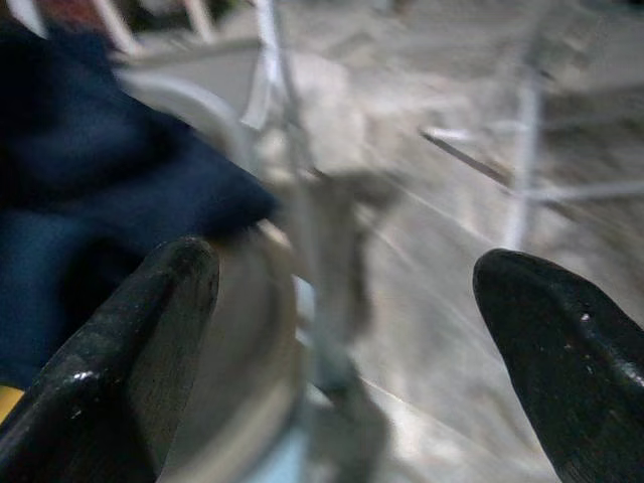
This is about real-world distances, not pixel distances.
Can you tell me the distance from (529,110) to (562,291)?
738mm

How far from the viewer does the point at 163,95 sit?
31.4 cm

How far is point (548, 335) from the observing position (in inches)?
2.83

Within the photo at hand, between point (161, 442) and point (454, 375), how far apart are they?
2.365ft

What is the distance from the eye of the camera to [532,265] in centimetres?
8.1

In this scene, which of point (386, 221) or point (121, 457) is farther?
point (386, 221)

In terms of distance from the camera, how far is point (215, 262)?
102 mm

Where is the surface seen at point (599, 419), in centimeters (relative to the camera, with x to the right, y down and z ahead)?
(4.1, 2.7, 6.1)

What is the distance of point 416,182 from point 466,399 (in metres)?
0.516

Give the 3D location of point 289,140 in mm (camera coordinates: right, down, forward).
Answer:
(-65, -179, 716)

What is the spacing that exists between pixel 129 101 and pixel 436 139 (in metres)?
1.026

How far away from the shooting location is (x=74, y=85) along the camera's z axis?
0.496 ft

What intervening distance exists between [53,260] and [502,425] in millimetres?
711

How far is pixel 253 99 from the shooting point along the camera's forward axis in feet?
1.968

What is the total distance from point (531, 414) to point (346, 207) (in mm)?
903

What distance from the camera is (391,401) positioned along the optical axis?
0.703 m

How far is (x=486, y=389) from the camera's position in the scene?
69.4cm

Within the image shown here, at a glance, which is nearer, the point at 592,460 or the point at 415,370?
the point at 592,460

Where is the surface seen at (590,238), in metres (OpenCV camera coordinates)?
(0.551, -0.007, 0.844)

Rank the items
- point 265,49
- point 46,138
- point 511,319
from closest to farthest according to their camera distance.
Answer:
point 511,319 → point 46,138 → point 265,49

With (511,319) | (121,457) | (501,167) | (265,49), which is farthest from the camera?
(501,167)

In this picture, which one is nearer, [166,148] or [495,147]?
[166,148]

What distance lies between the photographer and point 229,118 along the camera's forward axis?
260 millimetres
